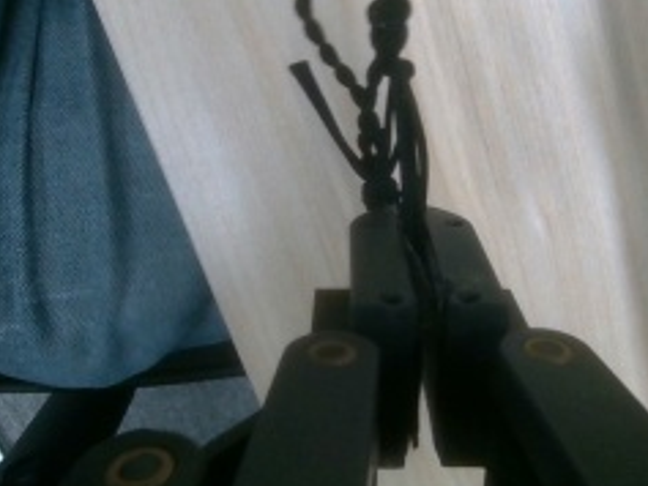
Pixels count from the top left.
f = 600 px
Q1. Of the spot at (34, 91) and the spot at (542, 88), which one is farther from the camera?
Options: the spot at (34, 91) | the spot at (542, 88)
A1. the spot at (34, 91)

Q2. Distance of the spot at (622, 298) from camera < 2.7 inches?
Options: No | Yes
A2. No

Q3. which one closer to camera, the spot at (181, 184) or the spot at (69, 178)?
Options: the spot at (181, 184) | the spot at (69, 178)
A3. the spot at (181, 184)

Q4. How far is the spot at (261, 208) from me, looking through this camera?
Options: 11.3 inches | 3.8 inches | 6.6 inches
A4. 6.6 inches

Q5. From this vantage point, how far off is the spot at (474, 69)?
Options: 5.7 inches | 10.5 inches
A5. 5.7 inches

